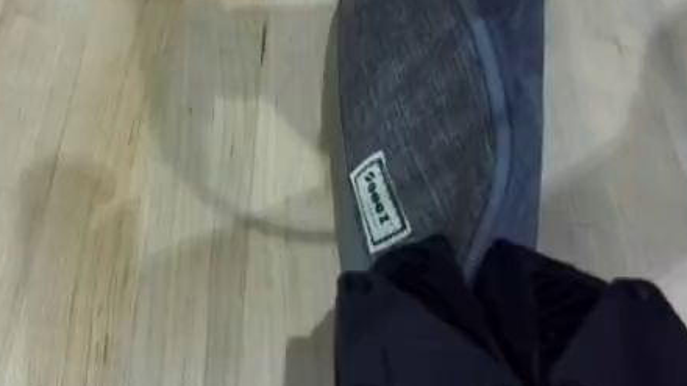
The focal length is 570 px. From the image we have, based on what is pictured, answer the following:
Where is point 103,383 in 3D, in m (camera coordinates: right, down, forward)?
(-0.095, 0.076, 0.221)

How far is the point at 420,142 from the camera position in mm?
226

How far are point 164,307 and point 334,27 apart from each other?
0.18 m

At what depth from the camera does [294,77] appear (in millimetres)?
303

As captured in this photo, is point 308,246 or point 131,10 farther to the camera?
point 131,10

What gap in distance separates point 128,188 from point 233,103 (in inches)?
2.67

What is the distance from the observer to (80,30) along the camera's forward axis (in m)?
0.30

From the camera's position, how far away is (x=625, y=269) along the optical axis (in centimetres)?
27.9

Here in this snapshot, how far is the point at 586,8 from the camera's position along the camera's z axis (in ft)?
1.18

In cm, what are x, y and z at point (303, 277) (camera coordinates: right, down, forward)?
(-1.8, 3.8, 25.3)

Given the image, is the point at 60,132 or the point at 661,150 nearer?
the point at 60,132

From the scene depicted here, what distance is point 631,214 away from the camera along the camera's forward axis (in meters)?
0.29

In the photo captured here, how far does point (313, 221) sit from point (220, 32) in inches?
4.78

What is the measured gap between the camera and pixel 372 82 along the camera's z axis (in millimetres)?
244

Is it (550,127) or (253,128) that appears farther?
(550,127)

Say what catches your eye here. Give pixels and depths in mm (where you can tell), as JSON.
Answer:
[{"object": "small white label", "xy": [373, 202]}, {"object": "bag", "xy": [431, 107], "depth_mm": 224}]

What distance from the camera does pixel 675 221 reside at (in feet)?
0.97

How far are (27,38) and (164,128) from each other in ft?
0.30
